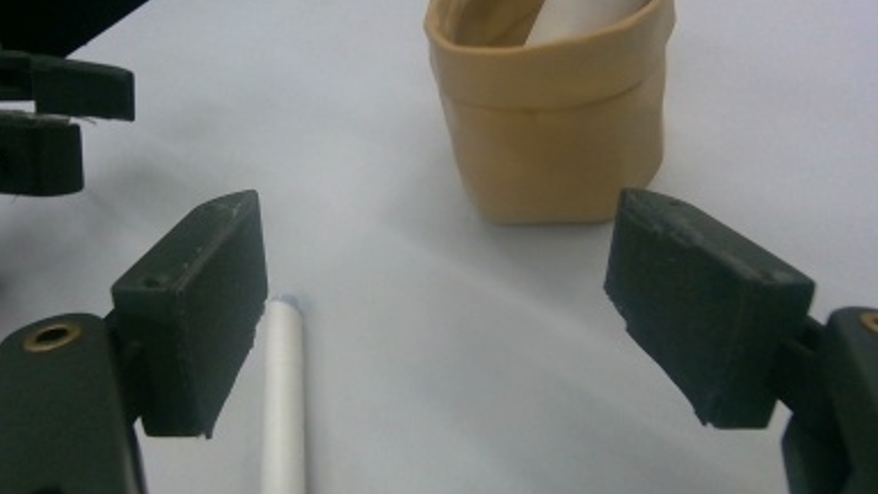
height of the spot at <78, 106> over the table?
0.05 meters.

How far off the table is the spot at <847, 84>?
0.00 meters.

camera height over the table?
0.15 meters.

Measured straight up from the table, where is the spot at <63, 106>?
0.06 meters.

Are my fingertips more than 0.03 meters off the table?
Yep.

